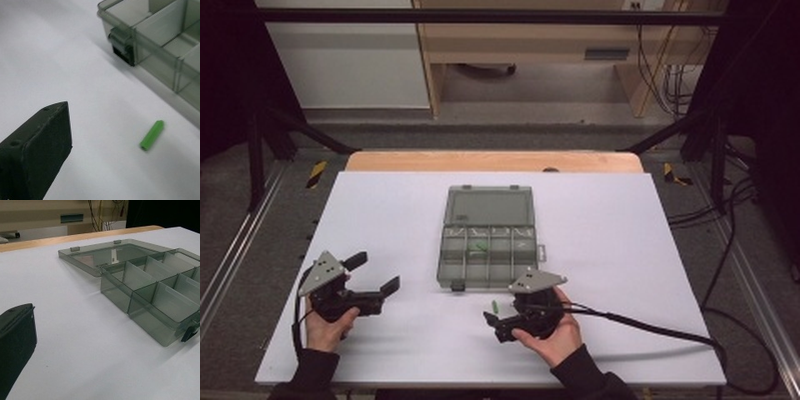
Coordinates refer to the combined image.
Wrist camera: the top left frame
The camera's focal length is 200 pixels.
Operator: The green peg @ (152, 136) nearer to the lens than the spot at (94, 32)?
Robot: Yes
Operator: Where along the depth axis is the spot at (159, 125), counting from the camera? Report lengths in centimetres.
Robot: 14.4cm.
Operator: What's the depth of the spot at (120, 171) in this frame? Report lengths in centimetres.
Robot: I'd say 13.7cm.
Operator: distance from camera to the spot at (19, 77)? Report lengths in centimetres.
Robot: About 21.1cm.
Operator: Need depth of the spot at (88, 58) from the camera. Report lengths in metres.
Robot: I'd estimate 0.206m.
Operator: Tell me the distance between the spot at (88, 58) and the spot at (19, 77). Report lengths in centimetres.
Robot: Around 6.9cm, point to point.
